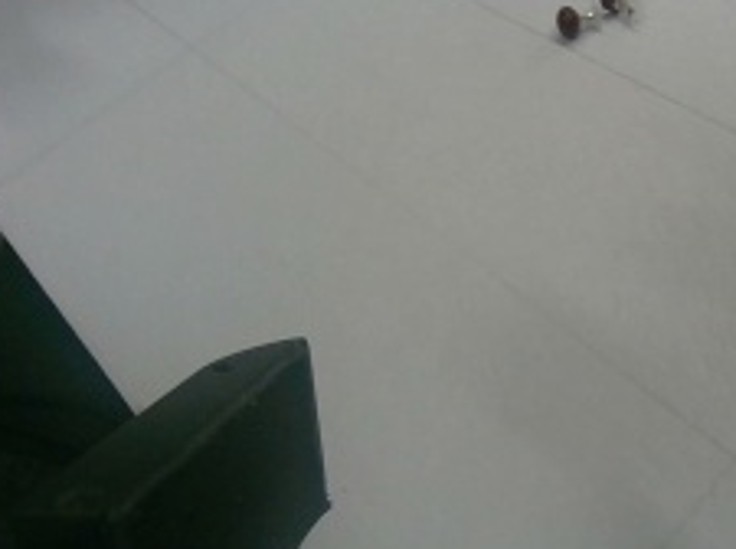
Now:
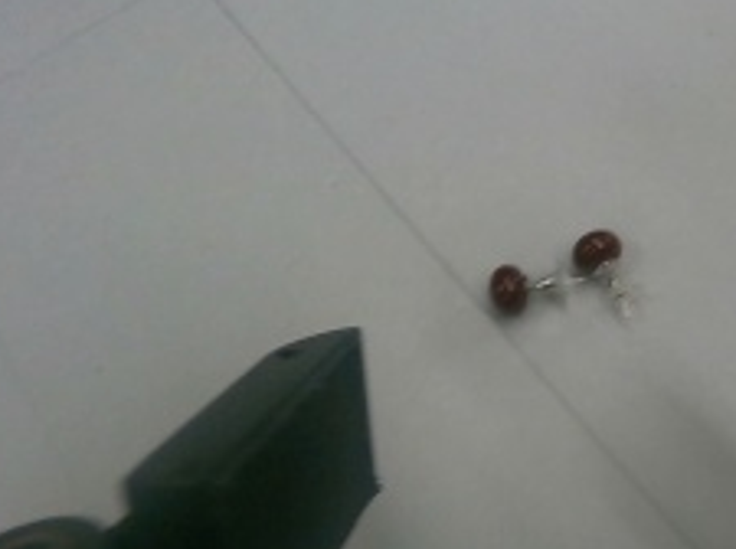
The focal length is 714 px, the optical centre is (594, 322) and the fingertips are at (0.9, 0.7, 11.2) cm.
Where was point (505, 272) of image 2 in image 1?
[565, 10]
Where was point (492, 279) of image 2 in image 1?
[557, 15]
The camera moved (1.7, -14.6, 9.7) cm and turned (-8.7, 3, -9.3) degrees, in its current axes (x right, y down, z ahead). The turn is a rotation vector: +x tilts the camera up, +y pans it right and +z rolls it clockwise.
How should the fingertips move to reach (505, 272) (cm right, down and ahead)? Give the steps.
Match in image 1: (565, 10)
Lens distortion: small
Without the rotation = (565, 10) rotated by (8.7, -3, 9.3) degrees = (588, -134)
Shift in y = -134 - 272 = -406 px
Pixels from centre = -134 - 322 = -456 px
Depth = (focal length × move down - pixels from centre × move ahead) / shift = (714 × (-14.6) - (-456) × 9.7) / (-406) = (-10424.4 - (-4423.2)) / (-406) = -6001.2 / (-406) = 14.8 cm
Right of the camera = (x - centre x) × depth / focal length = (505 - 594) × 14.8 / 714 = -1.8 cm
Down from the camera = (y - centre y) × depth / focal length = (272 - 322) × 14.8 / 714 = -1.0 cm
From the fingertips = (right, down, depth) - fingertips = (-1.8, -1.0, 14.8) - (0.9, 0.7, 11.2) = (-2.7, -1.7, 3.6) cm
Would the fingertips close on that exact spot? no
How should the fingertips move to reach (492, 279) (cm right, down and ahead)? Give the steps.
Match in image 1: (557, 15)
Lens distortion: small
Without the rotation = (557, 15) rotated by (8.7, -3, 9.3) degrees = (579, -129)
Shift in y = -129 - 279 = -408 px
Pixels from centre = -129 - 322 = -451 px
Depth = (focal length × move down - pixels from centre × move ahead) / shift = (714 × (-14.6) - (-451) × 9.7) / (-408) = (-10424.4 - (-4374.7)) / (-408) = -6049.7 / (-408) = 14.8 cm
Right of the camera = (x - centre x) × depth / focal length = (492 - 594) × 14.8 / 714 = -2.1 cm
Down from the camera = (y - centre y) × depth / focal length = (279 - 322) × 14.8 / 714 = -0.9 cm
From the fingertips = (right, down, depth) - fingertips = (-2.1, -0.9, 14.8) - (0.9, 0.7, 11.2) = (-3.0, -1.6, 3.6) cm
Would the fingertips close on that exact spot? no
